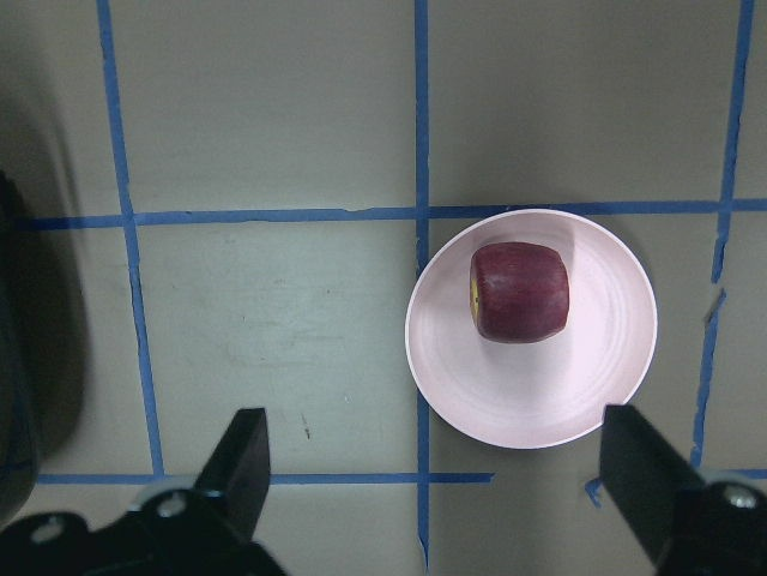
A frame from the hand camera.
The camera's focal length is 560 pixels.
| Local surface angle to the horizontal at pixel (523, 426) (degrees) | 41 |
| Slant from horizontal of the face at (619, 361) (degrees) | 37 |
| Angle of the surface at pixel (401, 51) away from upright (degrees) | 90 |
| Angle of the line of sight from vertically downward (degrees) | 14 |
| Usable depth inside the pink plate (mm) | 25 |
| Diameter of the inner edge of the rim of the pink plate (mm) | 190 |
